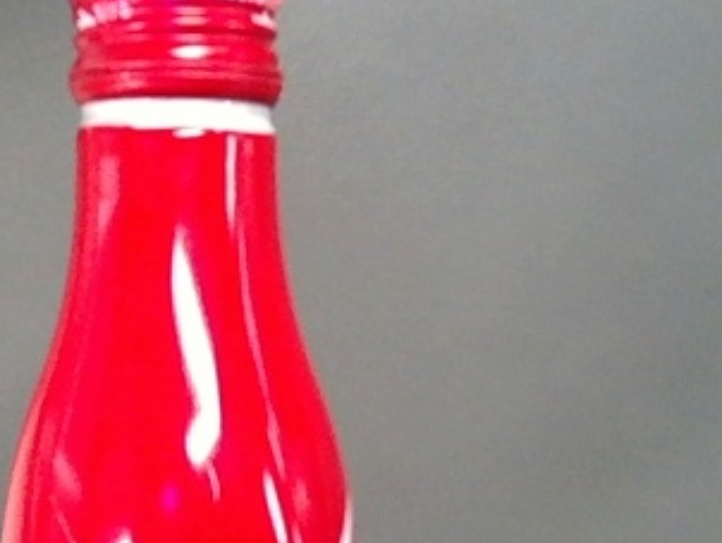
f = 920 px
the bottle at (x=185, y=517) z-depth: 4.2 inches
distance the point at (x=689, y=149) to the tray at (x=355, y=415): No tray in this image
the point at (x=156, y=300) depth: 4.3 inches
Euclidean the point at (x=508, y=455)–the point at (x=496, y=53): 7.5 inches
